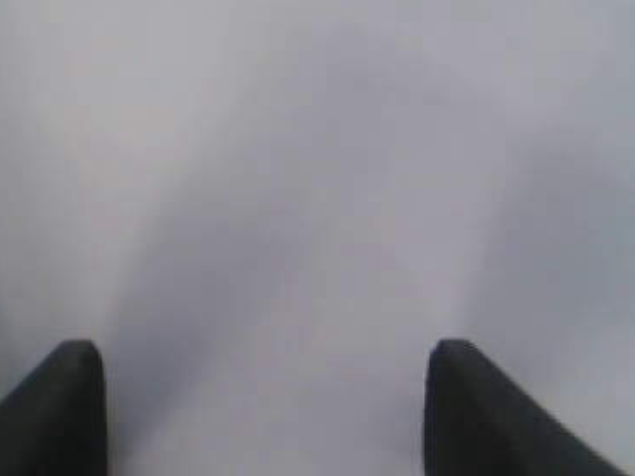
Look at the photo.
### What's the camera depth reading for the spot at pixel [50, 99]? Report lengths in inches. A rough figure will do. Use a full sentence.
The picture puts the spot at pixel [50, 99] at a depth of 5 in.

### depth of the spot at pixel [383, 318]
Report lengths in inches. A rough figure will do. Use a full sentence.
The spot at pixel [383, 318] sits 5 in from the camera.

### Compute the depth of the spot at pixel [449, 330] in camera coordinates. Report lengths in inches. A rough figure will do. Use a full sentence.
The spot at pixel [449, 330] is at a depth of 5 in.

